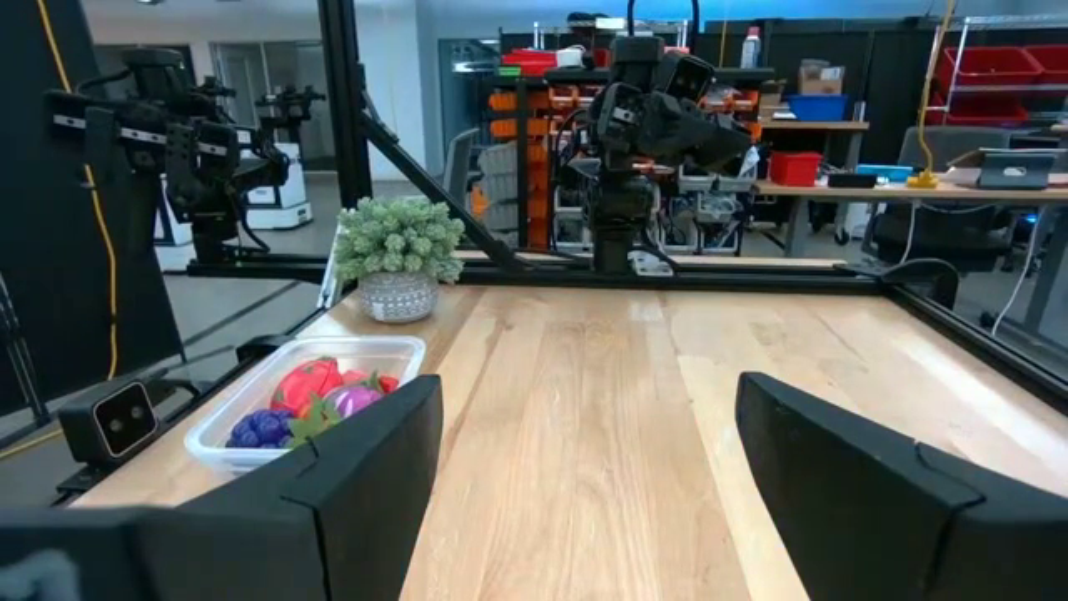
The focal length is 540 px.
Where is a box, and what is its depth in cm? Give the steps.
Location: (821, 77)
Endpoints: (798, 77), (843, 77)
Size in pixels = 843 − 798 = 45 px
Physical size ≈ 35.6 cm
Distance = focal length × physical size ÷ size in pixels = 540 × 35.6 ÷ 45 = 427.2 cm
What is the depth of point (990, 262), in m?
2.603
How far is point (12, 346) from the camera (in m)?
1.907
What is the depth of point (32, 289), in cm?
196.7
